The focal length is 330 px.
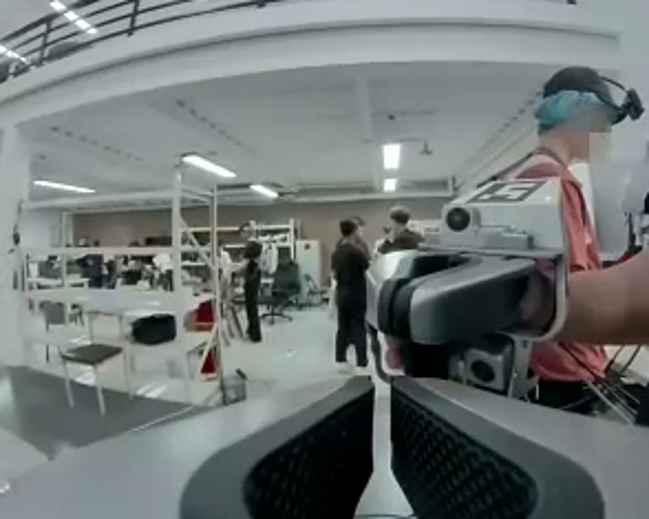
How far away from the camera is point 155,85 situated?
7.328 ft

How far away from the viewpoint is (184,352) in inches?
99.06

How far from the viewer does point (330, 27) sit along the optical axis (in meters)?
1.946

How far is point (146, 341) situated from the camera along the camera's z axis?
2.720 metres

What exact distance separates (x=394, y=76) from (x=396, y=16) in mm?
439

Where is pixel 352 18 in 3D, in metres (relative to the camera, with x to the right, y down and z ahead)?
(0.143, -1.594, 1.863)

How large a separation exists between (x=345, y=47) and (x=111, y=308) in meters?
2.670

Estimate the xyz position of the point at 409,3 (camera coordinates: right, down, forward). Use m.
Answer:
(0.530, -1.719, 1.788)

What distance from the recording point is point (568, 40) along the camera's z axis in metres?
1.672

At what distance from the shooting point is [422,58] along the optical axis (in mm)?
1876

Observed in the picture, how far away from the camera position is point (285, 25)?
1948mm

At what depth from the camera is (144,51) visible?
216.4cm

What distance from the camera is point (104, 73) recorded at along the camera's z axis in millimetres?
2311

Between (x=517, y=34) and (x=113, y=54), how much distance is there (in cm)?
311.6

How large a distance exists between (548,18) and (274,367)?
4.371 meters

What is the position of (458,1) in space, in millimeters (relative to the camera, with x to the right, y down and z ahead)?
(868, -1752, 1729)
